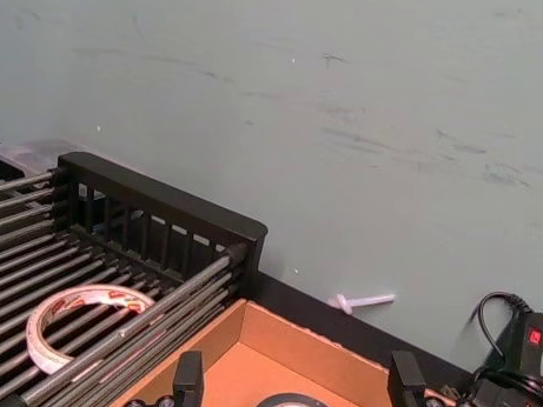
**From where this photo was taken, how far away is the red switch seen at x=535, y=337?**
That's 333 millimeters.

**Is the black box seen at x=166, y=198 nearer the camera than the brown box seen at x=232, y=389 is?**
no

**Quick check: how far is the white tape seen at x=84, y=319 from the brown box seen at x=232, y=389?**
Roughly 126 millimeters.

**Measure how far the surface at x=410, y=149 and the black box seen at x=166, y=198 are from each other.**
~208 millimeters

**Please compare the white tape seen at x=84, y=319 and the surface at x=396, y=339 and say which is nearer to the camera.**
It looks like the white tape seen at x=84, y=319 is nearer.

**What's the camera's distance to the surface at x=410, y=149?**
It's about 382 millimeters away.

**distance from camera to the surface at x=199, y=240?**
Around 399 millimeters.

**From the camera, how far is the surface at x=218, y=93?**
The camera is 464 millimeters from the surface at x=218, y=93.

